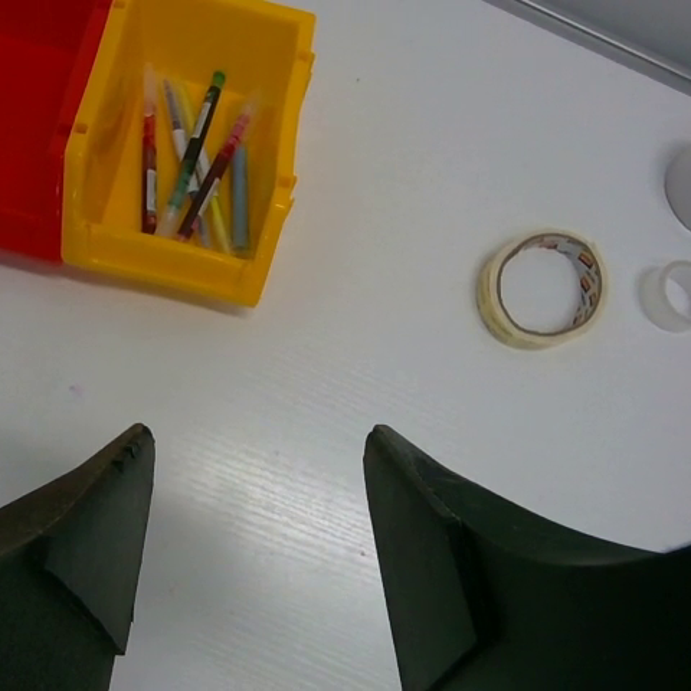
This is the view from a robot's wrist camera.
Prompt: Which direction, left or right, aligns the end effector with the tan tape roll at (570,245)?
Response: right

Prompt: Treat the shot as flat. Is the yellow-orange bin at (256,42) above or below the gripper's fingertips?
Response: above

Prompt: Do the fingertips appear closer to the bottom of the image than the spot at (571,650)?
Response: no

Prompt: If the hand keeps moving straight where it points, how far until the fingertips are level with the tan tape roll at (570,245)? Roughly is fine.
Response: 249 millimeters

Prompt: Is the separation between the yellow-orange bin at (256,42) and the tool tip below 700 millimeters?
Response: yes

